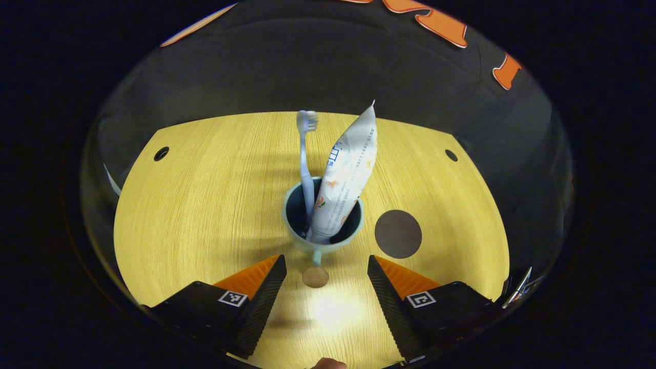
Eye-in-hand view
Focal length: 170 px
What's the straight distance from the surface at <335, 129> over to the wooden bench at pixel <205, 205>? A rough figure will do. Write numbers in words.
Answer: Fourteen inches.
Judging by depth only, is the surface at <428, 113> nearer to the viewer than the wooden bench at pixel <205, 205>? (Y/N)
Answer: N.
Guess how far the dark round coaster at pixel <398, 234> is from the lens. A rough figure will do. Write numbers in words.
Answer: Ten inches.
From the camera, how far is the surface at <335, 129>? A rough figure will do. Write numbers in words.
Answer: Sixteen inches.
